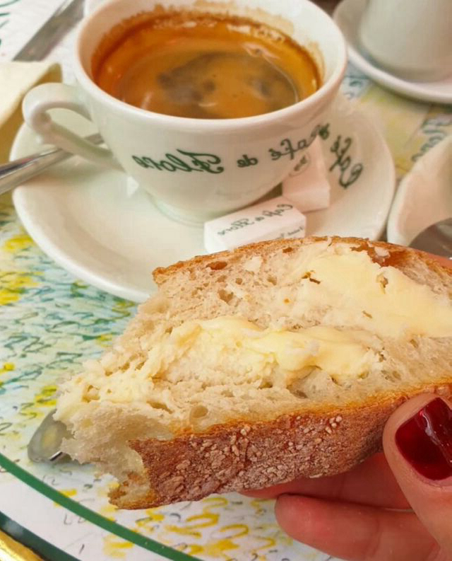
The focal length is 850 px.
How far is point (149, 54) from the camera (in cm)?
35.9
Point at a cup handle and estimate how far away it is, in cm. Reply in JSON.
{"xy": [58, 131], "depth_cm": 32.7}
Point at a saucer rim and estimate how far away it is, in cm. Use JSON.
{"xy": [143, 293], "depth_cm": 30.1}
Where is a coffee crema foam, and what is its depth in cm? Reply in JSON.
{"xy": [202, 64], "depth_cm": 35.5}
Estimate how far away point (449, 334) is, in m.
0.264
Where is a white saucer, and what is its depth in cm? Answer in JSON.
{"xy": [152, 240], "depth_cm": 33.1}
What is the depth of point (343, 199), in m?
0.343
